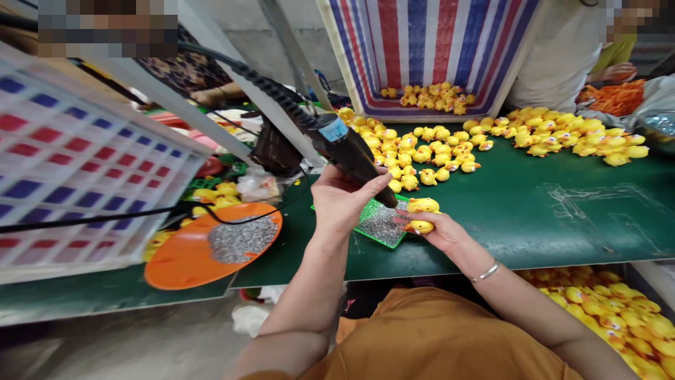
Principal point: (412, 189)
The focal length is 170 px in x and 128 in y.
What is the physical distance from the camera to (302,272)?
210 millimetres

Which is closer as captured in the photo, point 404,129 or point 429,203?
point 429,203

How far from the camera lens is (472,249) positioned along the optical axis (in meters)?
0.265

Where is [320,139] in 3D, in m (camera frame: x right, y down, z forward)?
(-0.077, -0.056, 0.139)

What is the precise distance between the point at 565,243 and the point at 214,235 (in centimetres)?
81.5

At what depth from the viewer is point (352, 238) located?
0.389 meters

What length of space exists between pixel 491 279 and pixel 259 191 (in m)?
0.582

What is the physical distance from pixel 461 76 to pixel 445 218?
3.587 feet

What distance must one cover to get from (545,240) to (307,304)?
1.547 ft

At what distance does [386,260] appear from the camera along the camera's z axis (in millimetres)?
351

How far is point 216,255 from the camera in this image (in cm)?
37.1

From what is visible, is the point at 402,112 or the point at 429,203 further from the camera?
the point at 402,112

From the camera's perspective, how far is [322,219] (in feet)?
0.617

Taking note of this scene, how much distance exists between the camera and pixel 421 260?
13.71 inches

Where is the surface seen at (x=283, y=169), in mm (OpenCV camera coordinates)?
(-361, -78, 466)

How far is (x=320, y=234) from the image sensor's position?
19.3 centimetres

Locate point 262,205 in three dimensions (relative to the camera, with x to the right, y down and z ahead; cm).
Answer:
(-39.4, 5.1, 43.6)

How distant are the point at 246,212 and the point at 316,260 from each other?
1.288ft

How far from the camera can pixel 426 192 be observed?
483 millimetres

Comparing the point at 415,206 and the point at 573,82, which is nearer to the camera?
the point at 415,206

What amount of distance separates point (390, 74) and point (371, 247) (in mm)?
1140
